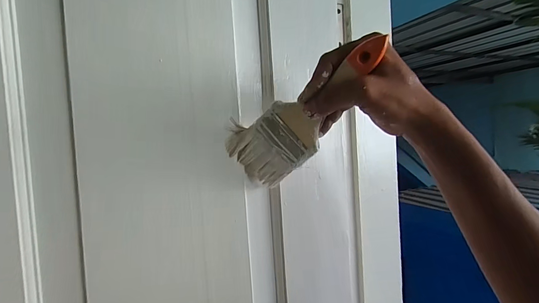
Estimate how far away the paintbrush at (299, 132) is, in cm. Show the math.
Edge pixels: (225, 143), (386, 48)
Real size across the line of sight: about 20.2 cm
Size in pixels = sqrt((386 - 225)^2 + (143 - 48)^2) = 187 px
Focal length: about 310 px
Distance from the camera = focal length * real size / size in pixels = 310 * 20.2 / 187 = 33.5 cm
